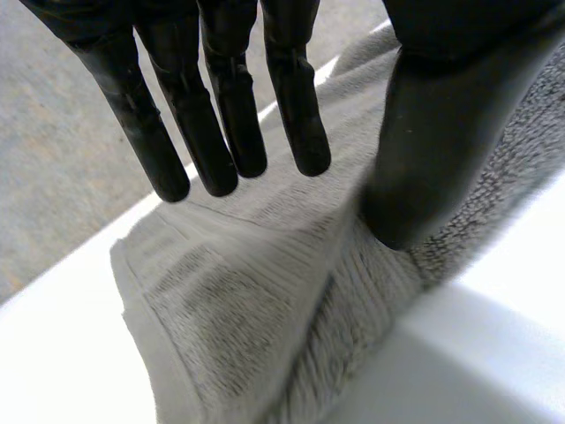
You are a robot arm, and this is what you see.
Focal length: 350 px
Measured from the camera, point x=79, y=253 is 0.546 meters away.
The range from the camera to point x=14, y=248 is 0.541 meters.
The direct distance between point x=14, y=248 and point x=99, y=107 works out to 0.261 meters.
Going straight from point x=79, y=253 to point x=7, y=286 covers 0.126 meters.
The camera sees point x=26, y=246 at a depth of 0.548 meters.
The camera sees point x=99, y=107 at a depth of 0.561 meters.
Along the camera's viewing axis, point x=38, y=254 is 0.557 meters out.
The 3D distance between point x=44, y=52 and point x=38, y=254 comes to 0.314 meters.
